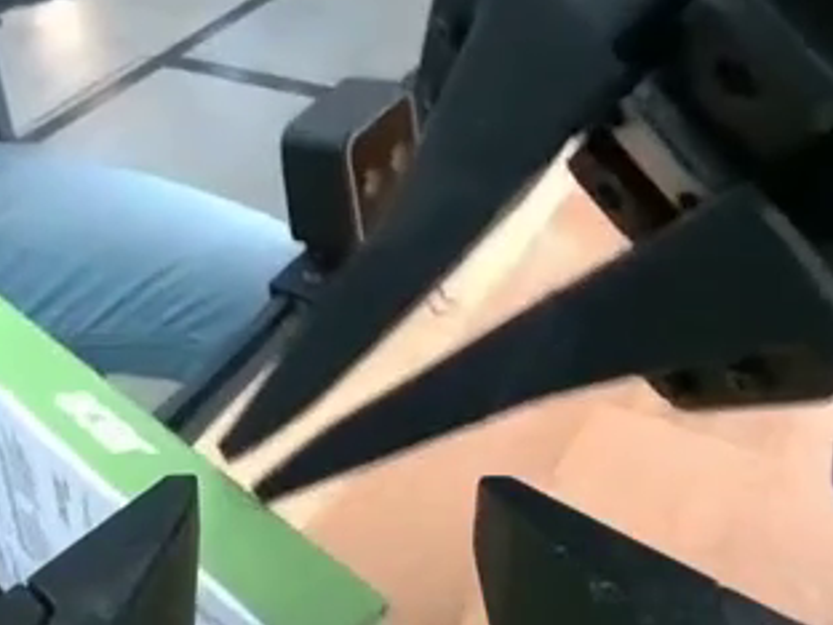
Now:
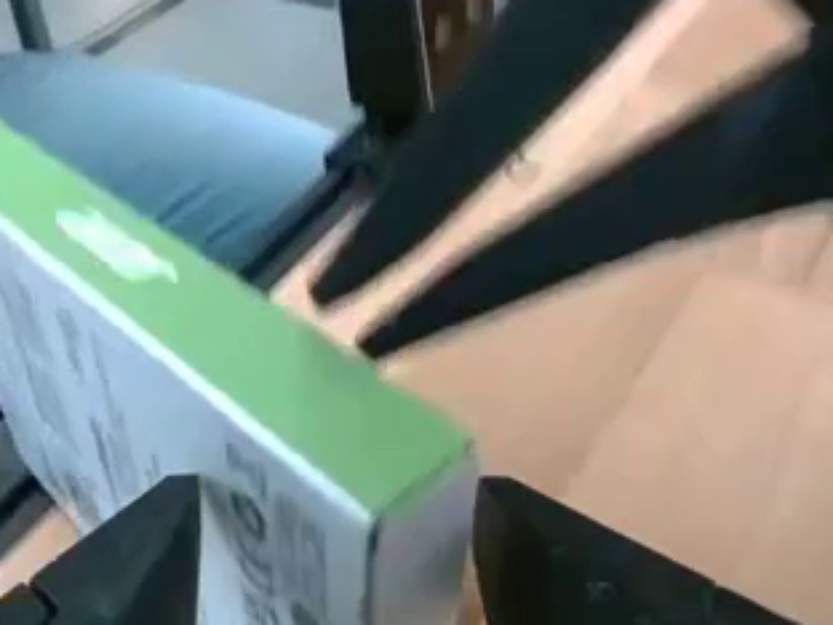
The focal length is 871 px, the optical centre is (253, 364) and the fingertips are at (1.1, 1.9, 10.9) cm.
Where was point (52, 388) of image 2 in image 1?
[36, 529]
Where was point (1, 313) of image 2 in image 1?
out of view
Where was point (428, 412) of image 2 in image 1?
[352, 584]
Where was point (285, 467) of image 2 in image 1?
[243, 624]
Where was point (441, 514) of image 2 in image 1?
out of view
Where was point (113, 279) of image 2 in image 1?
[100, 451]
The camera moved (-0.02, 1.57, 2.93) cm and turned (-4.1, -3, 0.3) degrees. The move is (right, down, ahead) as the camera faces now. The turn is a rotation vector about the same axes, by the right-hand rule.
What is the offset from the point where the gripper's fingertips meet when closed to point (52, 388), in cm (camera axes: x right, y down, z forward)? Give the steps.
Match in image 1: (36, 529)
Lens distortion: small
Without the rotation = (36, 529) rotated by (4.1, 3, -0.3) degrees = (87, 465)
Disparity in y = 465 - 388 = 77 px
Pixels from centre = 465 - 364 = 101 px
Depth = (focal length * move down - pixels from centre * move ahead) / disparity = (871 * 1.57 - 101 * 2.93) / 77 = (1367.47 - 295.93) / 77 = 1071.54 / 77 = 13.9 cm
Right of the camera = (x - centre x) * depth / focal length = (52 - 253) * 13.9 / 871 = -3.2 cm
Down from the camera = (y - centre y) * depth / focal length = (388 - 364) * 13.9 / 871 = 0.4 cm
From the fingertips = (right, down, depth) - fingertips = (-3.2, 0.4, 13.9) - (1.1, 1.9, 10.9) = (-4.3, -1.5, 3.0) cm
Between the fingers? no
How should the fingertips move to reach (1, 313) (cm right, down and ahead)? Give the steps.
Match in image 1: out of view, so can't triangulate
Estimated depth: about 14.6 cm
Right of the camera = (x - centre x) * depth / focal length = (1 - 253) * 14.6 / 871 = -4.2 cm
Down from the camera = (y - centre y) * depth / focal length = (313 - 364) * 14.6 / 871 = -0.9 cm
From the fingertips = (right, down, depth) - fingertips = (-4.2, -0.9, 14.6) - (1.1, 1.9, 10.9) = (-5.3, -2.8, 3.7) cm
Between the fingers? no
